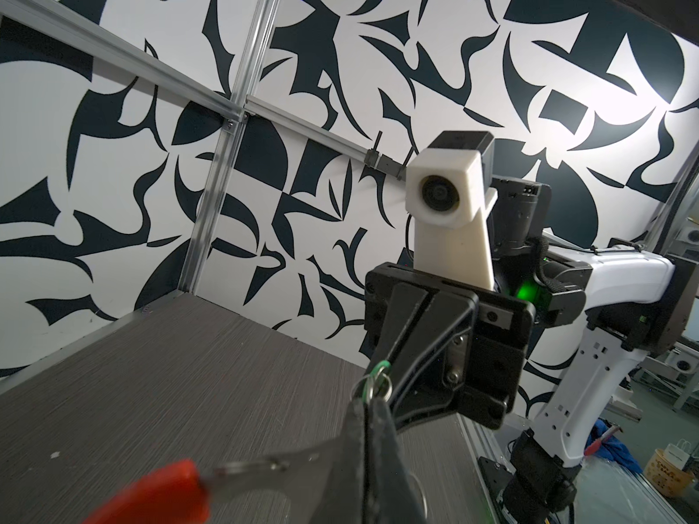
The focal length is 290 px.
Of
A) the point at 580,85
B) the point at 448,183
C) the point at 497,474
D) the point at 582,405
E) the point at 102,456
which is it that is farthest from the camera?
the point at 580,85

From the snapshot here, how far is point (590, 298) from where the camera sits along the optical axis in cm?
33.1

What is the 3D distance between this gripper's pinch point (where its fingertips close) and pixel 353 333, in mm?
701

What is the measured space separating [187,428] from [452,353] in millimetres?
433

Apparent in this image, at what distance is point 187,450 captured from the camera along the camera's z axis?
0.41 m

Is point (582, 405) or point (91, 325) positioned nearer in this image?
point (582, 405)

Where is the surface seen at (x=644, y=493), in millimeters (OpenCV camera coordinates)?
(725, 535, 705)

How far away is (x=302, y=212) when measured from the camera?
725 mm

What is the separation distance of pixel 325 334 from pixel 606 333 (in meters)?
0.58

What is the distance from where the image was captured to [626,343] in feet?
1.25

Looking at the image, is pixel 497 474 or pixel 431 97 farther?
pixel 431 97

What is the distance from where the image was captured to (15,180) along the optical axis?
0.34 meters

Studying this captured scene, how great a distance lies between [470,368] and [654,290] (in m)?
0.38

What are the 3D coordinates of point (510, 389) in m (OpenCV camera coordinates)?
(0.090, 0.067, 0.162)

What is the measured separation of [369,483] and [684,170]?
963mm

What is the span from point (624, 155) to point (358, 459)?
87.5 cm

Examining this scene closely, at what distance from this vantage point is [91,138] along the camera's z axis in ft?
1.33

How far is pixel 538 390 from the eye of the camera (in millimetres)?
797

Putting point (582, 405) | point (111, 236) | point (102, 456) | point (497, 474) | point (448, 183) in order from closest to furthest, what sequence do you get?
point (448, 183), point (102, 456), point (582, 405), point (111, 236), point (497, 474)

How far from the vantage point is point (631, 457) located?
0.78m

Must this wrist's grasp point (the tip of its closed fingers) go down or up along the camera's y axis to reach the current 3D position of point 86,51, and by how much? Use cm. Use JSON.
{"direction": "up", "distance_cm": 26.3}

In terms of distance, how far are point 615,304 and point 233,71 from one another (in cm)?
78.3

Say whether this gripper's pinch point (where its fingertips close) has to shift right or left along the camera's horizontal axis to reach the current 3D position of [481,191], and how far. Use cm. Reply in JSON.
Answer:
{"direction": "right", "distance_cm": 6.0}

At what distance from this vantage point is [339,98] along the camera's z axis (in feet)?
2.15

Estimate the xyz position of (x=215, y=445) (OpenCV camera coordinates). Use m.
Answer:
(-0.186, 0.239, 0.426)

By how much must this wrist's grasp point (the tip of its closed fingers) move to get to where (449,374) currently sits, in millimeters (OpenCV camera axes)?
(50, 9, 60)

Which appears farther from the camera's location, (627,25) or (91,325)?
(627,25)
